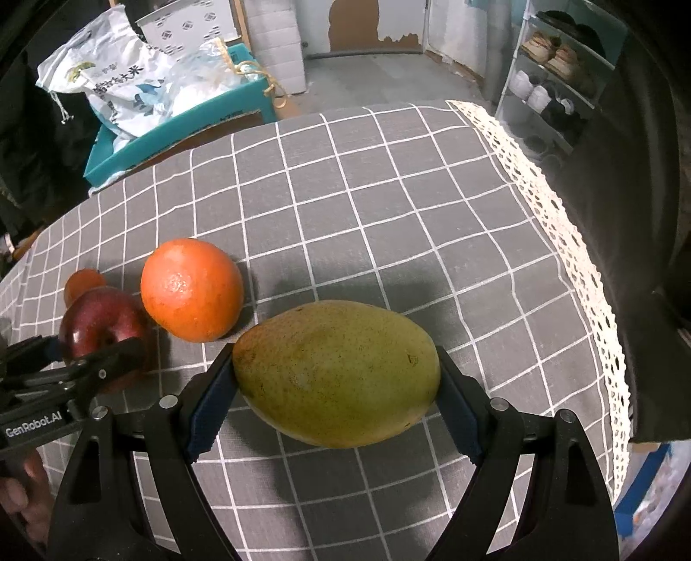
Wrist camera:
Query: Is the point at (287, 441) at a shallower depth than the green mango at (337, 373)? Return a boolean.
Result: false
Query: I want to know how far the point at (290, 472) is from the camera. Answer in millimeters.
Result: That's 121 mm.
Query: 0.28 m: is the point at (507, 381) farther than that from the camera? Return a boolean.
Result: false
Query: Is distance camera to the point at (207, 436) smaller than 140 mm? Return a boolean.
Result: true
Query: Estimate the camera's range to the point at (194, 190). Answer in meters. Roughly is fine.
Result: 0.19 m.
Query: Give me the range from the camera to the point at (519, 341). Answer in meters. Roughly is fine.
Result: Looks like 0.13 m.
